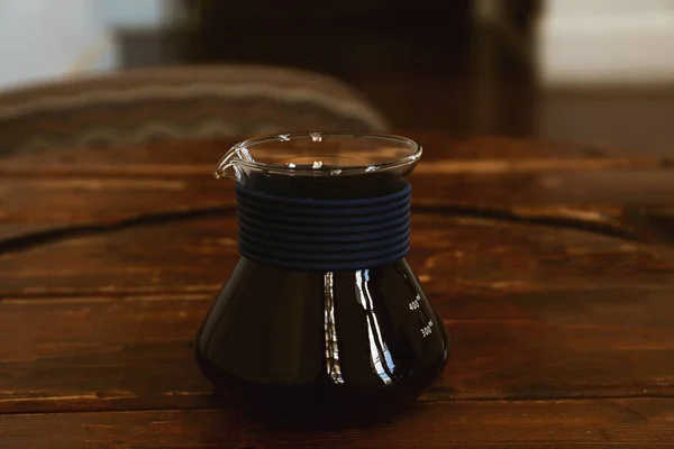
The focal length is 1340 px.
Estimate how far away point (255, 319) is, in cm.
60.7
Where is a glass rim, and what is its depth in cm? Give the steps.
Position in the image: (317, 139)
Edge pixels: (220, 159), (422, 150)
Size in the image = √((422 - 220)² + (159 - 150)²) = 202 px
True size ≈ 9.5 cm
Depth = focal length · true size / size in the image = 1340 · 9.5 / 202 = 63.0 cm
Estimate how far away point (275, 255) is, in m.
0.60
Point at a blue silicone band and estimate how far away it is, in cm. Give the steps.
Position in the image: (324, 230)
Edge pixels: (240, 228), (409, 232)
Size in the image = √((409 - 240)² + (232 - 228)²) = 169 px
True size ≈ 7.5 cm
Depth = focal length · true size / size in the image = 1340 · 7.5 / 169 = 59.5 cm
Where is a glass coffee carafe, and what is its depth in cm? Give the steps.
Position in the image: (321, 283)
Edge pixels: (319, 422), (324, 135)
Size in the image = √((324 - 319)² + (422 - 135)²) = 287 px
True size ≈ 12.9 cm
Depth = focal length · true size / size in the image = 1340 · 12.9 / 287 = 60.2 cm
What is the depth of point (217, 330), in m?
0.63
